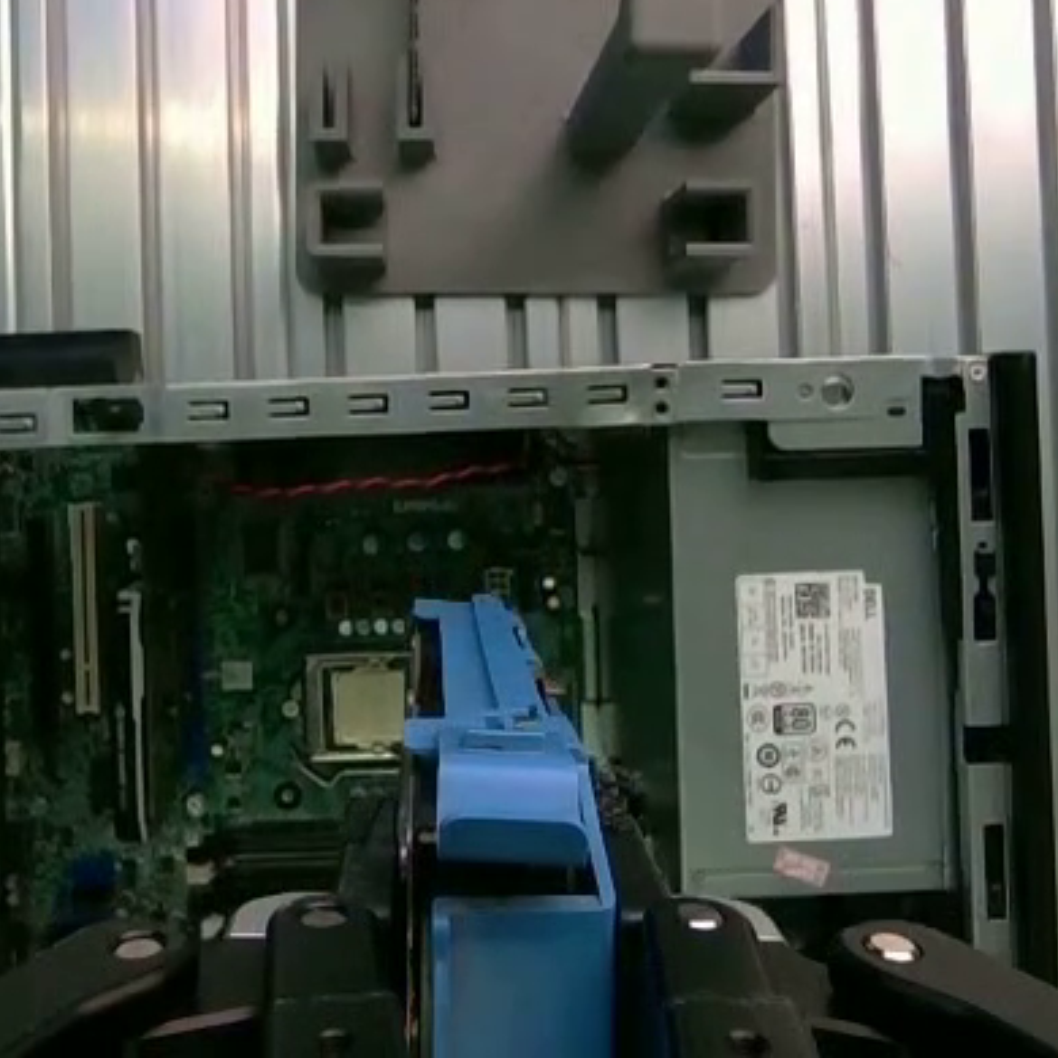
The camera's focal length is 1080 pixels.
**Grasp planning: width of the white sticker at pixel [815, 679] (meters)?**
about 0.042 meters

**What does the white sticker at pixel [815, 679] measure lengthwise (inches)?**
about 3.0 inches

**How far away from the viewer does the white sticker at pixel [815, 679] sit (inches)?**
about 12.2 inches

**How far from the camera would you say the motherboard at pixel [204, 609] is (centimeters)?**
about 45.0 centimeters

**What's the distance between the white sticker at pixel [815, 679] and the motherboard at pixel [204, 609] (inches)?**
about 9.8 inches

